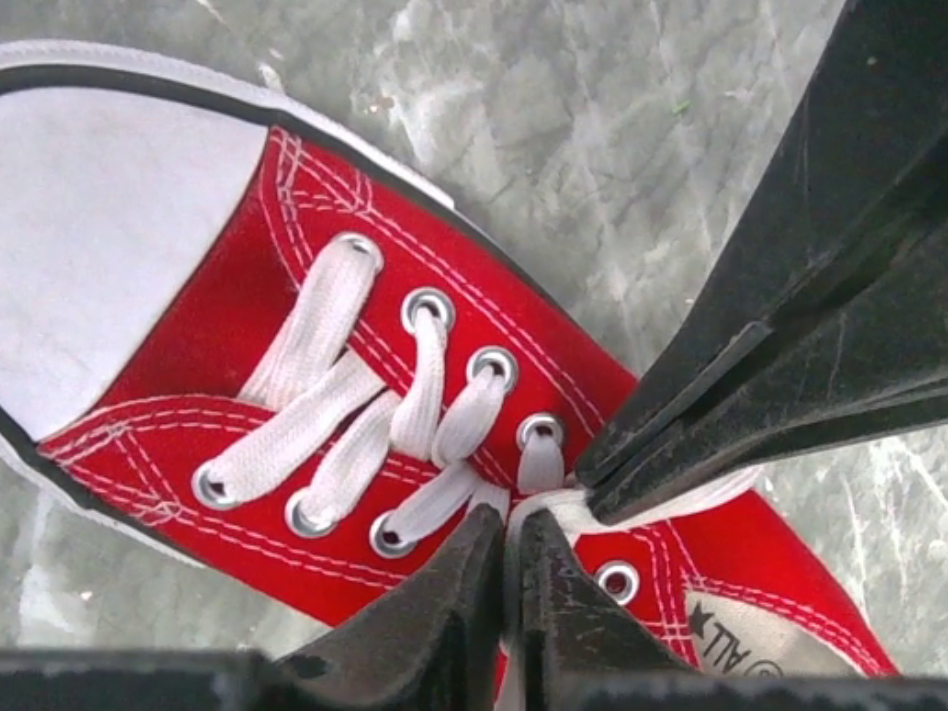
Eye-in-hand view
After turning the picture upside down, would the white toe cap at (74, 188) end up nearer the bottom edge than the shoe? Yes.
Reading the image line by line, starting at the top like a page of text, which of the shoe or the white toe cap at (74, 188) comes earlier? The white toe cap.
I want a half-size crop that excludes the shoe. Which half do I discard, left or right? Left.
